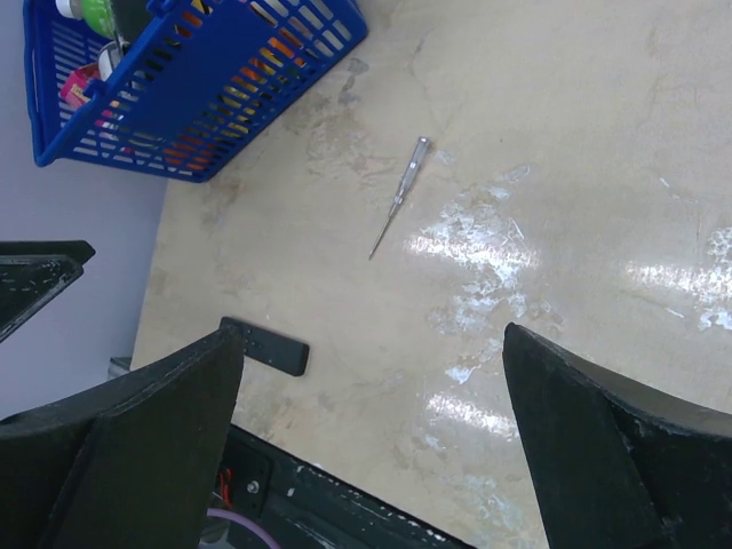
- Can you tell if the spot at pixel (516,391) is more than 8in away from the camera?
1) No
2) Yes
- 1) No
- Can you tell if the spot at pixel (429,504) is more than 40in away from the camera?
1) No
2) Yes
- 1) No
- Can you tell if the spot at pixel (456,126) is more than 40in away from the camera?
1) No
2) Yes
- 1) No
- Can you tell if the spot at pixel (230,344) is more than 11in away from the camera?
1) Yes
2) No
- 2) No
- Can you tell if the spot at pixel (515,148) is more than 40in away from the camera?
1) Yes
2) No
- 2) No
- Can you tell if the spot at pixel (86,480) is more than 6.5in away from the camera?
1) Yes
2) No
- 2) No
